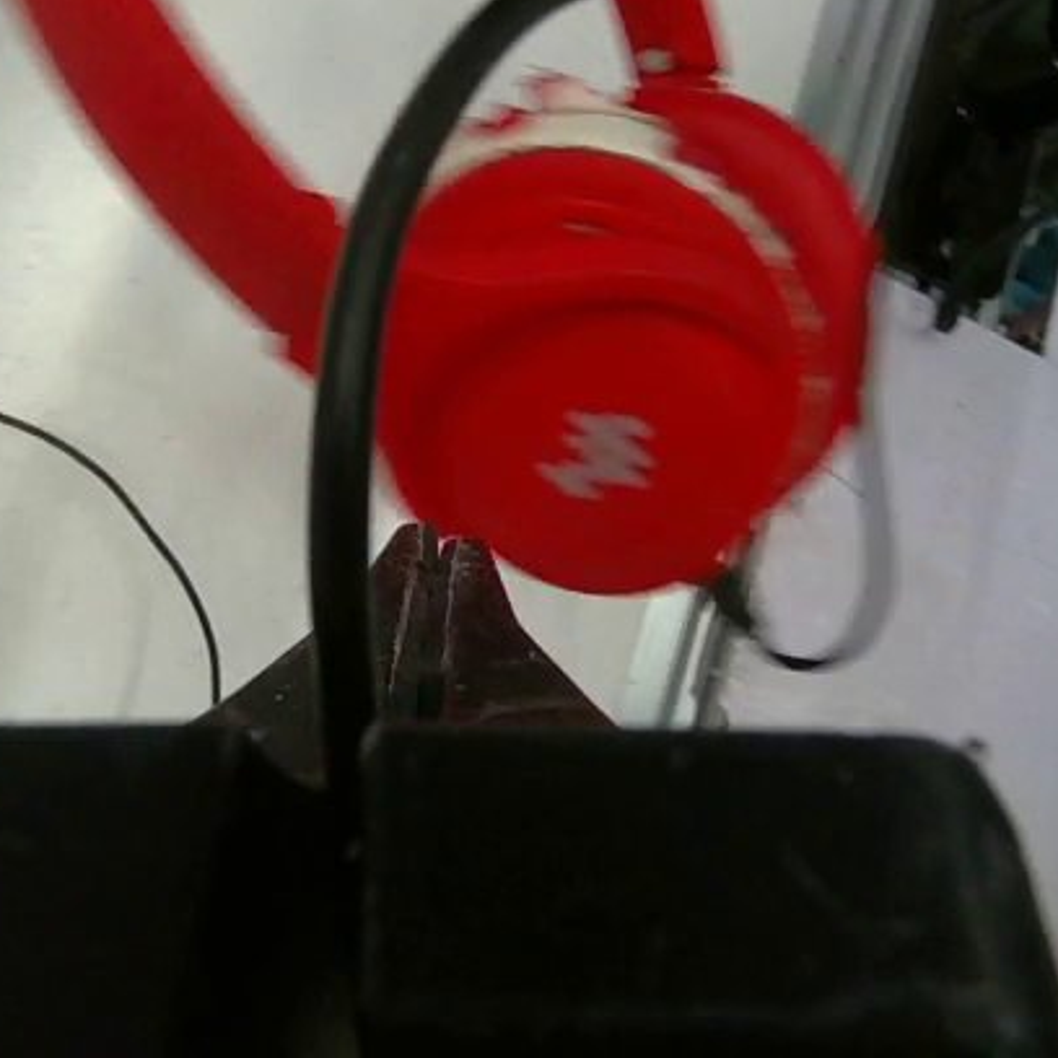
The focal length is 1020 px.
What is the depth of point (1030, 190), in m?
0.464
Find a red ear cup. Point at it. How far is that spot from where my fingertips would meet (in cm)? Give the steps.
Where the fingertips would meet: pixel (444, 560), depth ≈ 14.9 cm
Red ear cup: pixel (623, 359), depth ≈ 15.4 cm
Ahead = object depth - fingertip depth = 15.4 - 14.9 = 0.5 cm
Right of the fingertips ≈ 2.7 cm
Down from the fingertips ≈ -3.0 cm
Distance = sqrt(ahead^2 + right^2 + down^2) = sqrt(0.5^2 + 2.7^2 + (-3.0)^2) = 4.1 cm
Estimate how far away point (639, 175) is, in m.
0.162
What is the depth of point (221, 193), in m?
0.129
